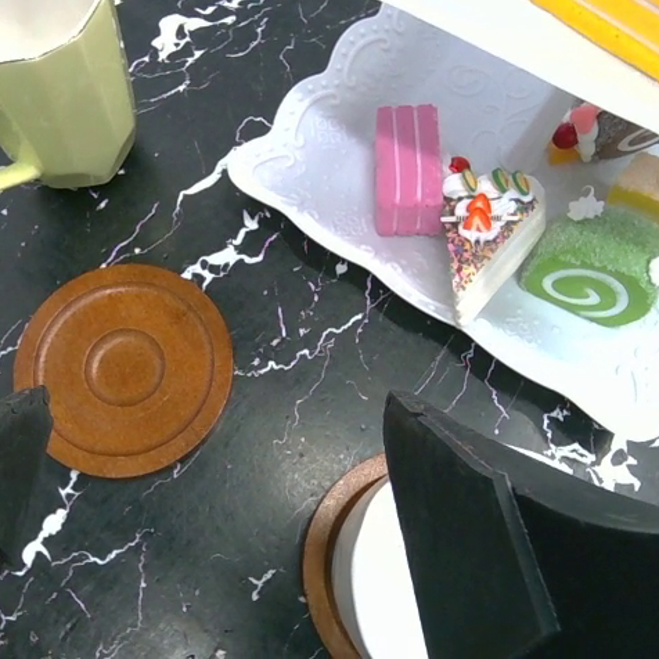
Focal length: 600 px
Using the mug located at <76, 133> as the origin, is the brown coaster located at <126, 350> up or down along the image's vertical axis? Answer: down
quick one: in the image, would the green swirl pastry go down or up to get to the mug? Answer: up
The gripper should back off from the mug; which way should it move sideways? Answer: right
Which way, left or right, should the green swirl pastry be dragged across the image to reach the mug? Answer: left
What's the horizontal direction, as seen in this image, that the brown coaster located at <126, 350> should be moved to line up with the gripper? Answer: right
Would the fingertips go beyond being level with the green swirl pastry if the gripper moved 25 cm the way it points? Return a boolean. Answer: true
